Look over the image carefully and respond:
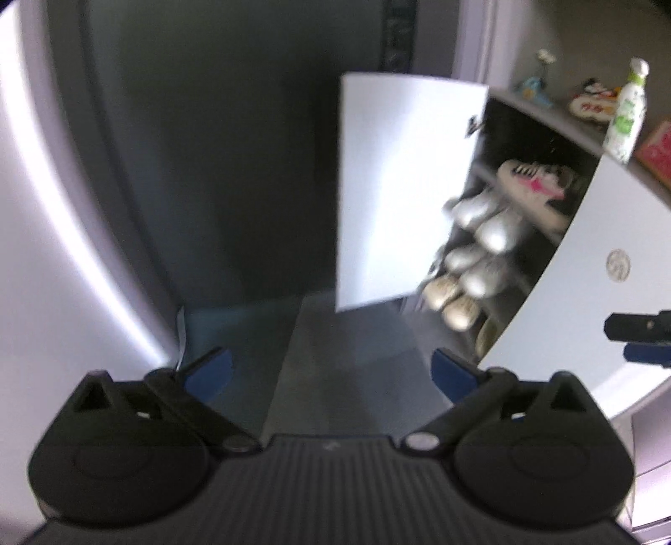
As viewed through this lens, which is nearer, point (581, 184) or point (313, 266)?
point (581, 184)

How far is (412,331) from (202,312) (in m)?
0.853

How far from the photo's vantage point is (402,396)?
1.029 meters

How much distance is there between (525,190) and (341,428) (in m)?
0.898

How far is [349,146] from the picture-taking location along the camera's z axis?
27.00 inches

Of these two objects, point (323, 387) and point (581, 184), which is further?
point (323, 387)

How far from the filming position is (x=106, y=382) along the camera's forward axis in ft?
0.244

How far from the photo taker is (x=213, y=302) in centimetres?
115.3

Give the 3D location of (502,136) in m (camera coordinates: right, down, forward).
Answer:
(0.456, -0.391, 0.691)

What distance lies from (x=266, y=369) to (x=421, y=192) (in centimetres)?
80.3

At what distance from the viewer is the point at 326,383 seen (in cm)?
106.5

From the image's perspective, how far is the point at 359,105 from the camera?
616 mm

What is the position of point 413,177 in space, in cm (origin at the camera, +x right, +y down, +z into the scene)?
(21.4, -27.5, 79.3)

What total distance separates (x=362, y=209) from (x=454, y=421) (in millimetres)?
792

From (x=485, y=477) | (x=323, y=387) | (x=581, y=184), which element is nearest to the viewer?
(x=485, y=477)

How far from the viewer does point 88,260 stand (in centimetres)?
62.8

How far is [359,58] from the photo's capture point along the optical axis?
0.696 metres
